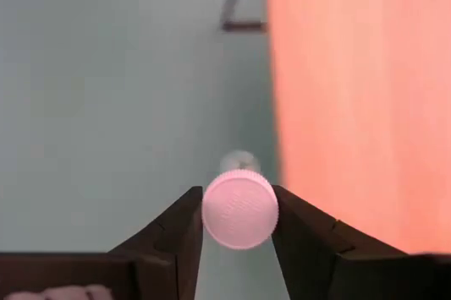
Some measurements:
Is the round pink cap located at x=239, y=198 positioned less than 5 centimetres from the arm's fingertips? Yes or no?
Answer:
Yes.
